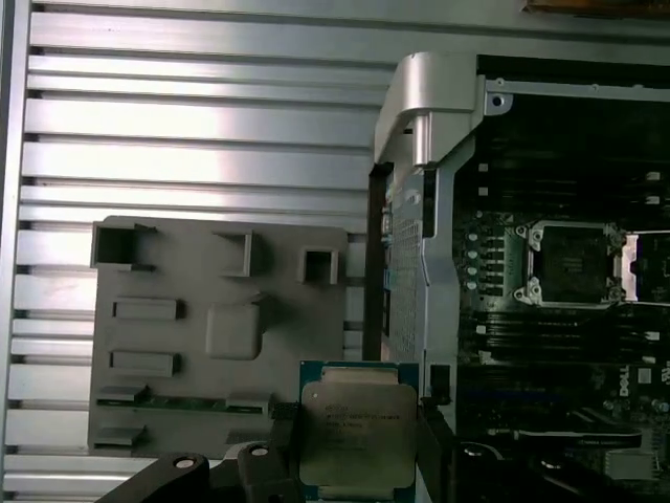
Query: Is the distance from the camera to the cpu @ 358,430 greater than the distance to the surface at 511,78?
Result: no
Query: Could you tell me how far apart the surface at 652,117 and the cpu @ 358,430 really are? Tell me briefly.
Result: Around 244 mm, point to point.
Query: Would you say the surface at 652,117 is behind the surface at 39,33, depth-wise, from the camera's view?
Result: no
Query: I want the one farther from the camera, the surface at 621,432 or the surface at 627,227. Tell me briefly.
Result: The surface at 627,227, it's more distant.
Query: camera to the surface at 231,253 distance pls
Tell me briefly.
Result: It's 367 mm away.
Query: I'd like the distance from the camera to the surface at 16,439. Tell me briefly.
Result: Estimated at 364 mm.
